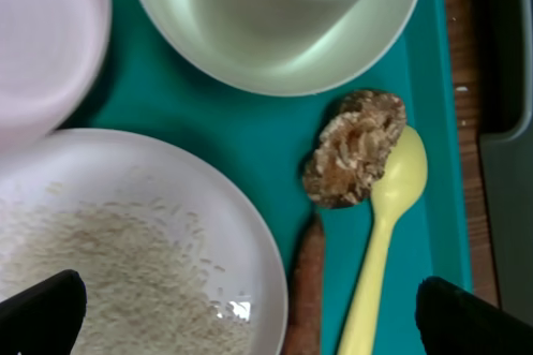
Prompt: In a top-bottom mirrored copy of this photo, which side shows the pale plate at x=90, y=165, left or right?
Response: left

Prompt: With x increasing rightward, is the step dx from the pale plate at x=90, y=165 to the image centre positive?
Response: yes

